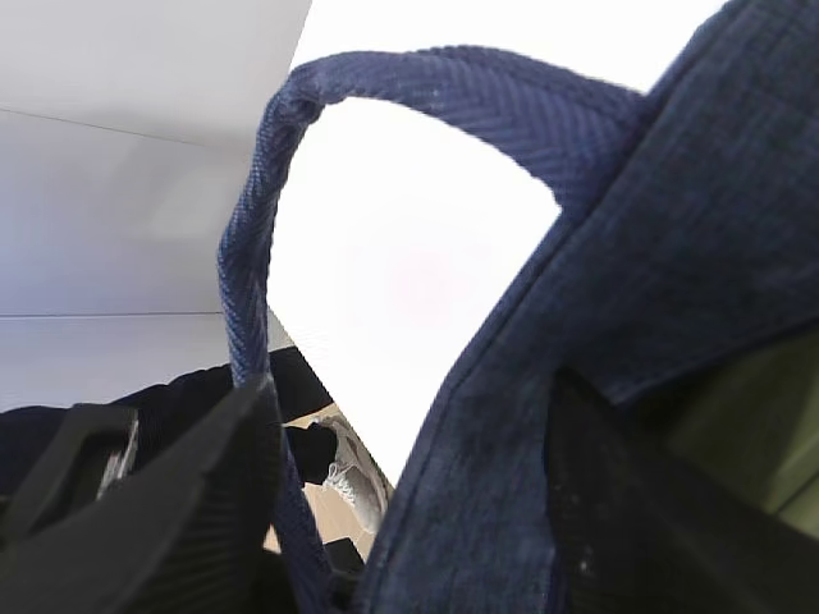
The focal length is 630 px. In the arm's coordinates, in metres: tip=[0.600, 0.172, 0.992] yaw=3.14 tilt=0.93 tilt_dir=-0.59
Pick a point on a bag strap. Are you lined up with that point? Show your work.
Bag strap: at (564, 124)
Where the gripper would land if lowered vertically: (783, 352)
Offset right in the picture ≈ 0.040 m (as if seen from straight overhead; perspective puts the point's pixel left of the landing spot)
Offset up in the picture ≈ 0.047 m
Picture right, in the arm's axes = (cos(yaw), sin(yaw)) = (cos(3.14), sin(3.14)) = (-1.000, 0.002)
Picture up, in the arm's axes = (-sin(yaw), cos(yaw)) = (-0.002, -1.000)
Move = offset right × picture right + offset up × picture up = 0.040 × (-1.000, 0.002) + 0.047 × (-0.002, -1.000) = (-0.040, -0.047) m
New position = tip + move = (0.600, 0.172) + (-0.040, -0.047) = (0.560, 0.125) m
Length of the move = √((-0.040)² + (-0.047)²) = 0.062 m
Lined up (within 0.02 m)? 0.062 ≥ 0.02, so no
